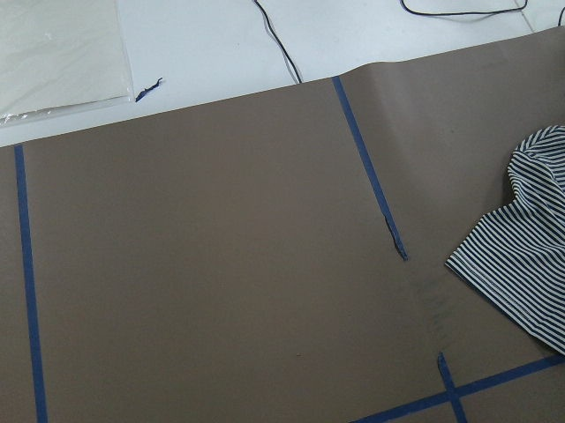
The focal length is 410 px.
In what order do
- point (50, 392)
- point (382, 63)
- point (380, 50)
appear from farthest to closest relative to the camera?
point (380, 50), point (382, 63), point (50, 392)

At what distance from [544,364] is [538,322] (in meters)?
0.04

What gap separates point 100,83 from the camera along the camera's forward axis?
636 millimetres

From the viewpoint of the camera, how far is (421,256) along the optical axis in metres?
0.47

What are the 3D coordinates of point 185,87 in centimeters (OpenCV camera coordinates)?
(-15.1, -19.7, 64.1)

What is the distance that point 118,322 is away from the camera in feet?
1.41

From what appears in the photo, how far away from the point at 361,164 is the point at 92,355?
36.4 cm

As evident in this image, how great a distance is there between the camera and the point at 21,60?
2.109ft

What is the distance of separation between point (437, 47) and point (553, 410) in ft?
1.82

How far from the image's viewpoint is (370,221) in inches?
18.74

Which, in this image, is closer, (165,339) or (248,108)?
(165,339)

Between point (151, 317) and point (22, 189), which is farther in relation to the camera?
point (22, 189)

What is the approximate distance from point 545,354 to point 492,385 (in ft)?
0.23

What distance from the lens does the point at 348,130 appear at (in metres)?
0.51

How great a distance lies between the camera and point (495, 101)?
0.54m

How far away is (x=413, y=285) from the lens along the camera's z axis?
454 mm

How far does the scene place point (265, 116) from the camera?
0.51 metres

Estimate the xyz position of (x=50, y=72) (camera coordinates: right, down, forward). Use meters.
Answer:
(-0.362, -0.221, 0.638)

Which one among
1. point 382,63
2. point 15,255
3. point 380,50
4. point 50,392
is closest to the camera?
point 50,392

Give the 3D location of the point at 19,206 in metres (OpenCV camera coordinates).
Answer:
(-0.299, -0.008, 0.465)

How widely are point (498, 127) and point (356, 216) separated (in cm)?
22.6

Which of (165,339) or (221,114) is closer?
(165,339)

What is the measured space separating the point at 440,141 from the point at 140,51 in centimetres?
48.0
